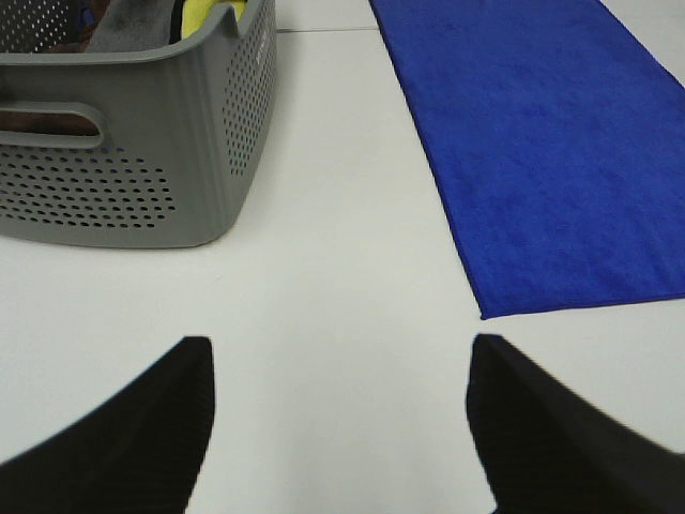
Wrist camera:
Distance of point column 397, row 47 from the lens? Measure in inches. approx. 27 in
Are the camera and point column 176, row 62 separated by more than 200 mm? yes
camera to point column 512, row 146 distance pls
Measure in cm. approx. 55 cm
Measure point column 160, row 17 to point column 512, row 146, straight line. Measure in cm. approx. 37 cm
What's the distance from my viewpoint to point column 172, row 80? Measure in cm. approx. 33 cm
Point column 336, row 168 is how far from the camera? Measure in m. approx. 0.53 m
